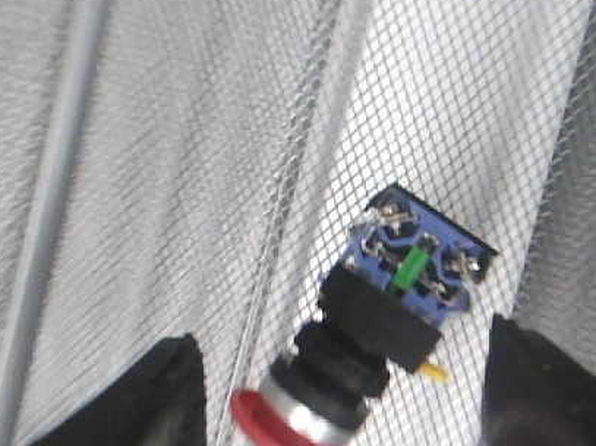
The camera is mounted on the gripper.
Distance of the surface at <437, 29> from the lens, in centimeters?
29 cm
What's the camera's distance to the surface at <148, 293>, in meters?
0.31 m
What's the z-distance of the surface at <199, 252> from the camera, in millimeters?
303 mm
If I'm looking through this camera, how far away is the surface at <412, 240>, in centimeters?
22 cm
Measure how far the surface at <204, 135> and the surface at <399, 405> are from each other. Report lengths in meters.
0.14 m
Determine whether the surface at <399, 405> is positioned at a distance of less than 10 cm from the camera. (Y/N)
N
